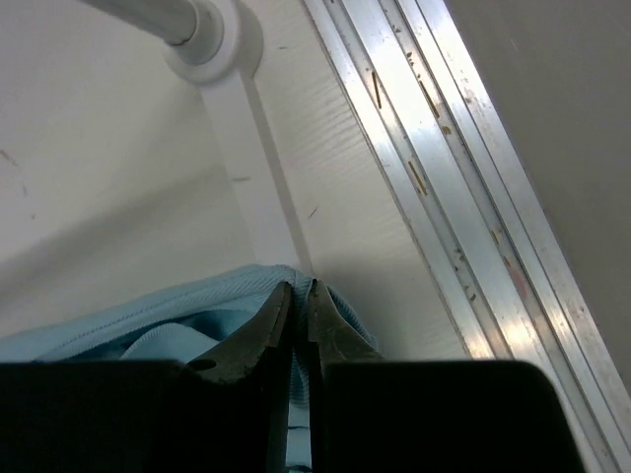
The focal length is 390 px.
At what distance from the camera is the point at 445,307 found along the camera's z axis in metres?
0.251

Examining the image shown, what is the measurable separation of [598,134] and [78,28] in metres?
0.345

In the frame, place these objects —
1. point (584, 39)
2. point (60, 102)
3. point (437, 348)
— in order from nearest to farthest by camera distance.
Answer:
point (584, 39) → point (437, 348) → point (60, 102)

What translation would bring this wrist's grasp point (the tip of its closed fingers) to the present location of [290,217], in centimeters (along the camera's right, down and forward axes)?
(-1.2, -3.3, 10.1)

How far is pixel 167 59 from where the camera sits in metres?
0.240

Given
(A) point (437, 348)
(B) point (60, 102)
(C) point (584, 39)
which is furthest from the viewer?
(B) point (60, 102)

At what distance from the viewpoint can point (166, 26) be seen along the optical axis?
19.9 cm

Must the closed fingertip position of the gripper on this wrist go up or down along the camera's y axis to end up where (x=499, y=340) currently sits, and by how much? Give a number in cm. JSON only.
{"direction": "down", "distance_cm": 4.6}

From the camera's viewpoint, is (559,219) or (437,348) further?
(437,348)

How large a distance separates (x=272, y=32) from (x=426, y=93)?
0.104m

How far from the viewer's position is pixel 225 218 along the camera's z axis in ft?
0.899

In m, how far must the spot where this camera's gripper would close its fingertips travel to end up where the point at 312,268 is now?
0.113

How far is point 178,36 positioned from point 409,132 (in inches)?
5.66

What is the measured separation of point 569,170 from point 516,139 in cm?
3.2

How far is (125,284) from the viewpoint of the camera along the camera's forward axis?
30.2cm

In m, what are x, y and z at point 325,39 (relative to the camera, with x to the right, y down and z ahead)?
(0.005, -0.125, 0.243)

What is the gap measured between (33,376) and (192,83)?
24.4cm

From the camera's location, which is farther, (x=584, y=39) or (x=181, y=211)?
(x=181, y=211)

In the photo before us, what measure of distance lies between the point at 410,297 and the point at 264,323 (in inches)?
6.70

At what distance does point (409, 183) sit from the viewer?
0.247 meters

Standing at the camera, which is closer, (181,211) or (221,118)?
(221,118)

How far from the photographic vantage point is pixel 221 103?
0.244m

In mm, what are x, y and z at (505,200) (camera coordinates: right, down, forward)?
(115, -24, 238)

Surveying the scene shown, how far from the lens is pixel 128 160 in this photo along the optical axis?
0.285m

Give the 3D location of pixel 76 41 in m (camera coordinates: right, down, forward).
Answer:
(-0.176, -0.144, 0.281)

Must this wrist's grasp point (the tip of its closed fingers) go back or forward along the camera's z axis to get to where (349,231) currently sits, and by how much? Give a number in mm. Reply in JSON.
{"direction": "forward", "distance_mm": 106}

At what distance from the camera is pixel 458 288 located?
24.9cm
